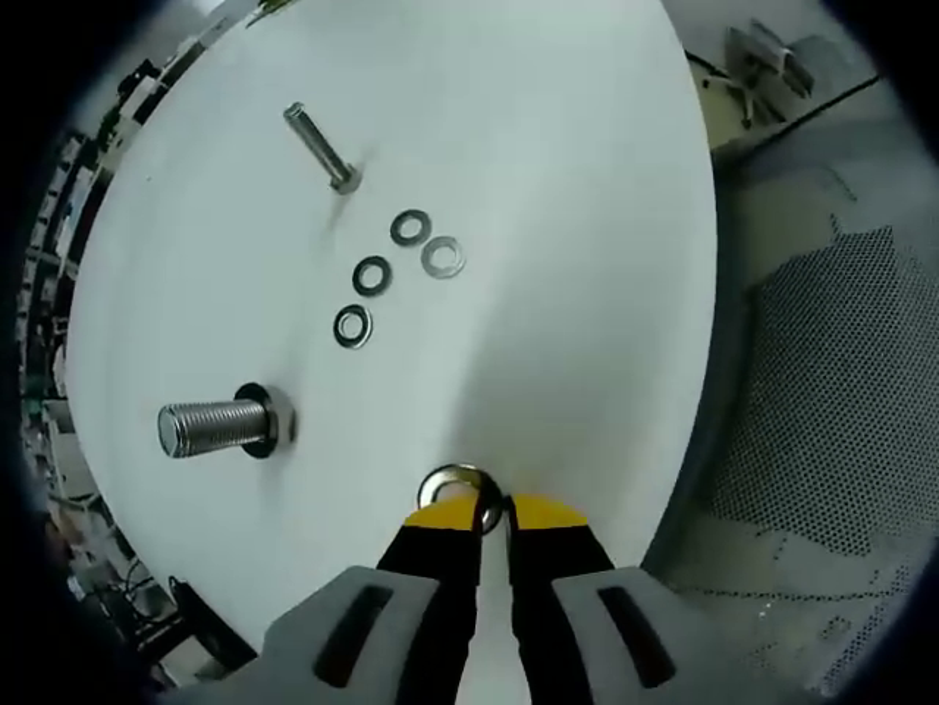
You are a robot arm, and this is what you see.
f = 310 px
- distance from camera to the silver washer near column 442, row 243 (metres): 0.131
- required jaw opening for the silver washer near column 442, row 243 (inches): 0.8
